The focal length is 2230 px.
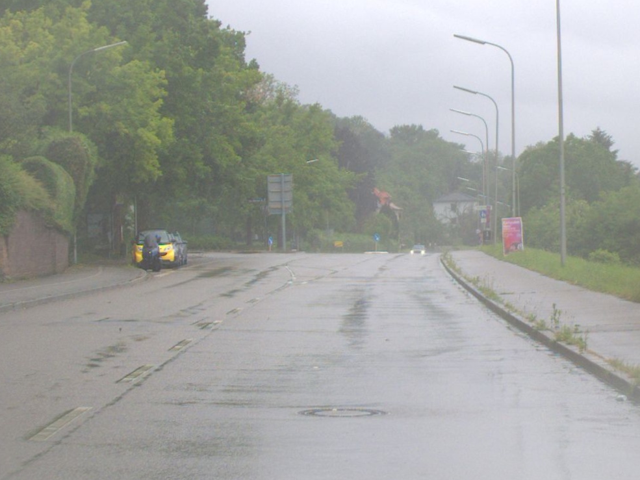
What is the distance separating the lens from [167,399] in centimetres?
1969

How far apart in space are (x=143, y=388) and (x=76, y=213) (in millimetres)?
50185

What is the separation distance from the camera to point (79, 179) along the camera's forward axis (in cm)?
7119

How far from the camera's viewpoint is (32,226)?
59694 millimetres

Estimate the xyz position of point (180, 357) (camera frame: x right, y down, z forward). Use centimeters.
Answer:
(-164, 138, 2632)

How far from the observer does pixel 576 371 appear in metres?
24.0

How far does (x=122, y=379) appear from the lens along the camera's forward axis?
2235cm

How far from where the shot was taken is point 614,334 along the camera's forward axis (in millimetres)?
28607

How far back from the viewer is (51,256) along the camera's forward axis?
6343 centimetres

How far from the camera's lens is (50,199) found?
60879 mm

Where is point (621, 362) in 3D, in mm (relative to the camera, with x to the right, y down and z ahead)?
(3191, 1291, 23468)

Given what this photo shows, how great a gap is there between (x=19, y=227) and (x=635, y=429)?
42413 mm

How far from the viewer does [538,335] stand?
3191 centimetres

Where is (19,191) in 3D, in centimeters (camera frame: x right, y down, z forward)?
(-792, -126, 5888)
